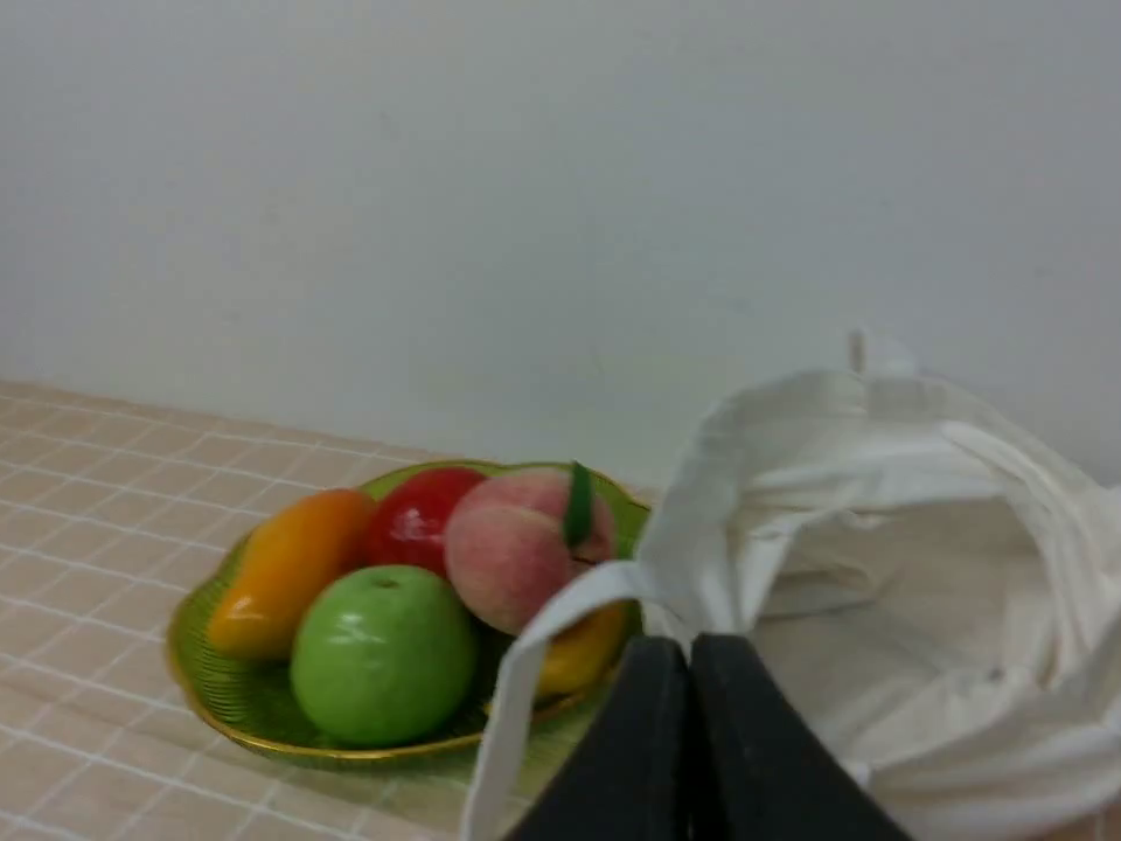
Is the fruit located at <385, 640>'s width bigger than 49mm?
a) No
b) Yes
b
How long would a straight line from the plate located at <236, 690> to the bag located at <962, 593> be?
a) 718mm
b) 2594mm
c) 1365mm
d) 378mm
d
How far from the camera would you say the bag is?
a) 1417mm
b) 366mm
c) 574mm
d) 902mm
c
